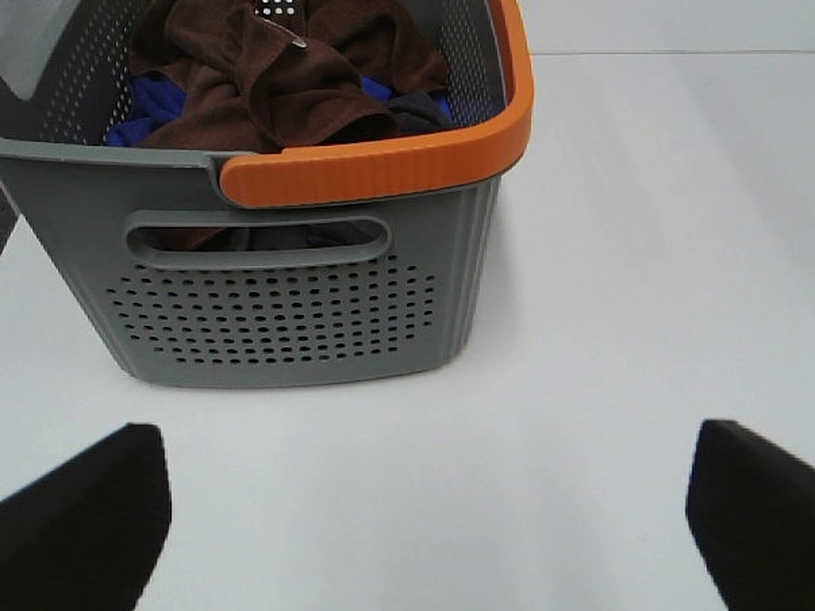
The blue cloth located at 137,127 and the grey perforated basket located at 296,310 differ in distance from the gripper's fingertips, and the farther object is the blue cloth.
In image coordinates, the gripper lies on the following side of the dark brown towel located at 291,76: right.
In this shot, the vertical image direction of the dark brown towel located at 291,76 with respect to the grey perforated basket located at 296,310 is up.
